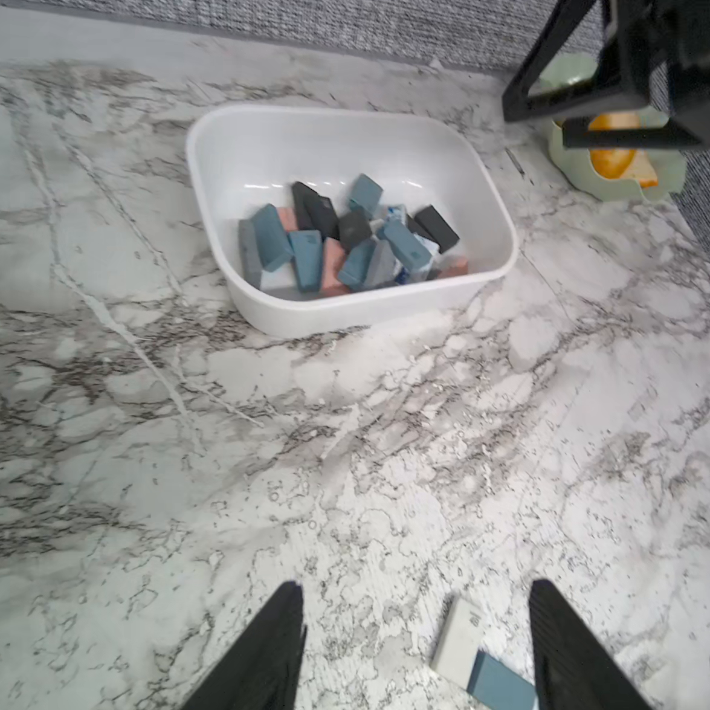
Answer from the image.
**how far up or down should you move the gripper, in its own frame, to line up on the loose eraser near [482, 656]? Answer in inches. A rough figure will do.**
Down by 7 in.

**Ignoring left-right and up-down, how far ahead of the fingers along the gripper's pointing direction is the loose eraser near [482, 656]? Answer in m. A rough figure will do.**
0.10 m.

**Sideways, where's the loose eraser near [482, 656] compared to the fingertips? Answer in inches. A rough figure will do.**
Right by 2 in.

